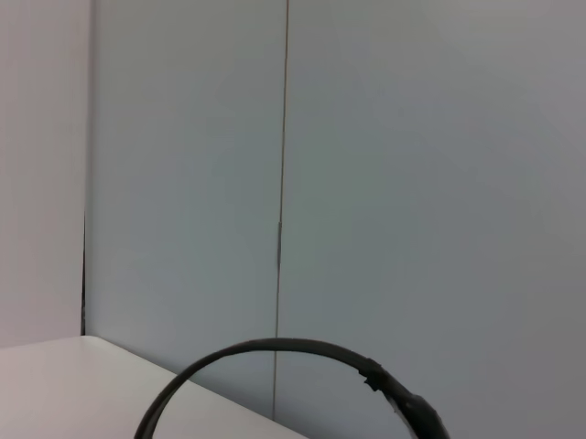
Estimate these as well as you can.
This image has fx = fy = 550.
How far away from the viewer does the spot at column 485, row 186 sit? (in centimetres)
41 cm from the camera.
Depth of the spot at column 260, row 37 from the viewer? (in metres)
Close to 0.58 m.
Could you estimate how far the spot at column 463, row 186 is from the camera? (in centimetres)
42 cm, roughly.
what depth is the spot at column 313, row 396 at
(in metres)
The spot at column 313, row 396 sits about 0.54 m away.
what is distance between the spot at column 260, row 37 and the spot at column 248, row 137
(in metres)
They're about 0.10 m apart.
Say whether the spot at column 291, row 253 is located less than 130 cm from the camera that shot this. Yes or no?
yes
